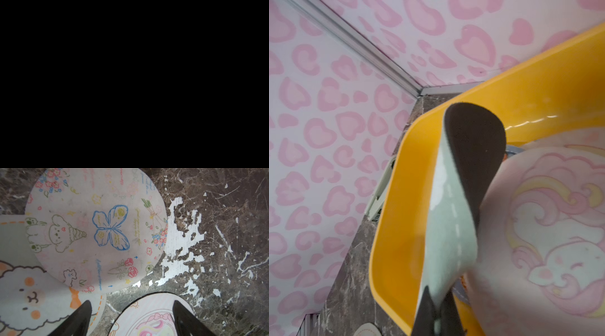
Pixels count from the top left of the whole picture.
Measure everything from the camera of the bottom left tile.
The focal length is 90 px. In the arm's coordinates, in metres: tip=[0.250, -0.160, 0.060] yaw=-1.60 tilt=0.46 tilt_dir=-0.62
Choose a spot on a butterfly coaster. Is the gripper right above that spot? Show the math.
Butterfly coaster: at (96, 230)
Spot straight below the gripper: (123, 284)
Gap right in the picture ≈ -0.035 m
Gap up in the picture ≈ 0.073 m
Picture right, in the arm's axes = (cos(yaw), sin(yaw)) = (cos(-1.60), sin(-1.60)) = (-0.029, -1.000)
Picture up, in the arm's axes = (-sin(yaw), cos(yaw)) = (1.000, -0.029)
Move = gap right * picture right + gap up * picture up = -0.035 * (-0.029, -1.000) + 0.073 * (1.000, -0.029) = (0.074, 0.033) m
New position = tip + move = (0.250, -0.160) + (0.074, 0.033) = (0.324, -0.127) m
Length of the move = sqrt(0.074^2 + 0.033^2) = 0.081 m
Lined up (within 0.02 m)? 0.081 >= 0.02, so no
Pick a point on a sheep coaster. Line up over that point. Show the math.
Sheep coaster: at (33, 295)
Spot straight below the gripper: (123, 284)
Gap right in the picture ≈ -0.111 m
Gap up in the picture ≈ -0.002 m
Picture right, in the arm's axes = (cos(yaw), sin(yaw)) = (cos(-1.60), sin(-1.60)) = (-0.029, -1.000)
Picture up, in the arm's axes = (-sin(yaw), cos(yaw)) = (1.000, -0.029)
Move = gap right * picture right + gap up * picture up = -0.111 * (-0.029, -1.000) + (-0.002) * (1.000, -0.029) = (0.001, 0.111) m
New position = tip + move = (0.250, -0.160) + (0.001, 0.111) = (0.251, -0.049) m
Length of the move = sqrt(0.001^2 + 0.111^2) = 0.111 m
Lined up before moving (within 0.02 m)? 0.111 >= 0.02, so no
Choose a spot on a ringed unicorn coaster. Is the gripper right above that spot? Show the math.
Ringed unicorn coaster: at (153, 322)
Spot straight below the gripper: (123, 284)
Gap right in the picture ≈ 0.051 m
Gap up in the picture ≈ -0.073 m
Picture right, in the arm's axes = (cos(yaw), sin(yaw)) = (cos(-1.60), sin(-1.60)) = (-0.029, -1.000)
Picture up, in the arm's axes = (-sin(yaw), cos(yaw)) = (1.000, -0.029)
Move = gap right * picture right + gap up * picture up = 0.051 * (-0.029, -1.000) + (-0.073) * (1.000, -0.029) = (-0.074, -0.049) m
New position = tip + move = (0.250, -0.160) + (-0.074, -0.049) = (0.176, -0.209) m
Length of the move = sqrt((-0.074)^2 + (-0.049)^2) = 0.089 m
Lined up (within 0.02 m)? 0.089 >= 0.02, so no
